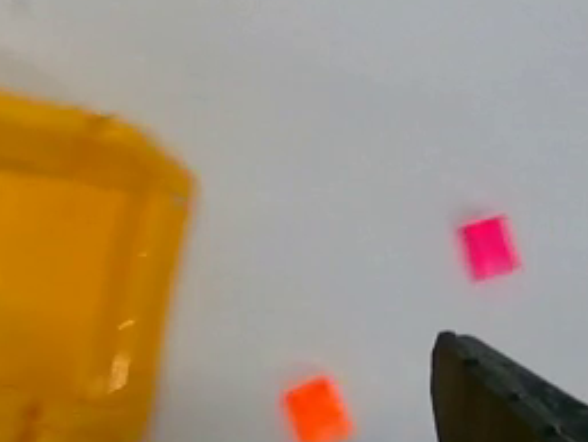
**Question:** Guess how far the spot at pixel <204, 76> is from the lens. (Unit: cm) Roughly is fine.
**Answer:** Estimated at 45 cm.

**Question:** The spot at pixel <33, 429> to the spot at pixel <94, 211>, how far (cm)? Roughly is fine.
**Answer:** Around 13 cm, point to point.

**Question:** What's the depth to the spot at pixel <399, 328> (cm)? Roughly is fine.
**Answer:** Depth: 47 cm.

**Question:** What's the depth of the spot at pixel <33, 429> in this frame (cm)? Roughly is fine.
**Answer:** Its depth is about 32 cm.

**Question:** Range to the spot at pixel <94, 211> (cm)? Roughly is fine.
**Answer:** 41 cm.

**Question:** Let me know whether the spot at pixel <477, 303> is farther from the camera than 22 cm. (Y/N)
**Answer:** Y.

